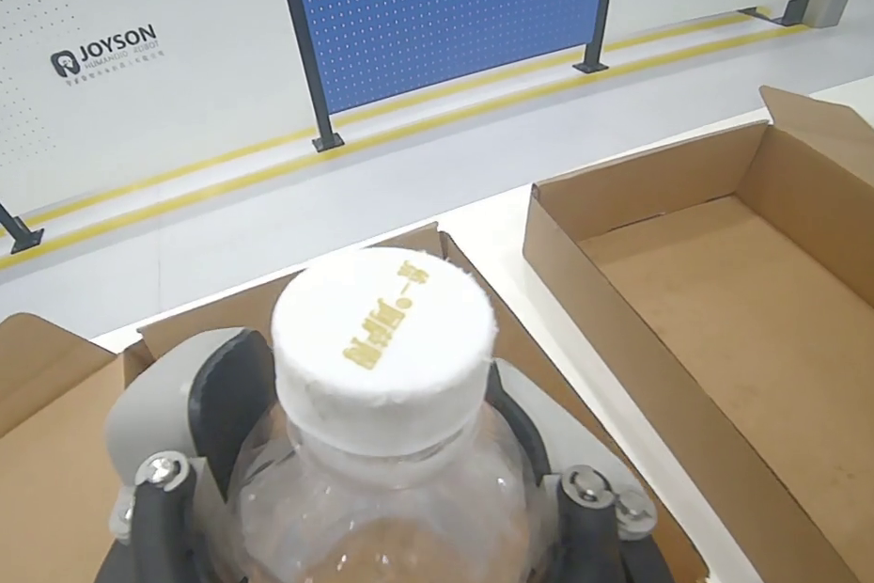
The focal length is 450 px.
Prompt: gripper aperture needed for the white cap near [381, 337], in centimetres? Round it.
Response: It's about 4 cm across.

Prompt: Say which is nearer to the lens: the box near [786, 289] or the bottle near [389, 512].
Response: The bottle is closer.

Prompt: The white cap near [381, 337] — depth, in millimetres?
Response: About 78 mm.

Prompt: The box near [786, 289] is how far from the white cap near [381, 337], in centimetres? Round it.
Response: roughly 39 cm

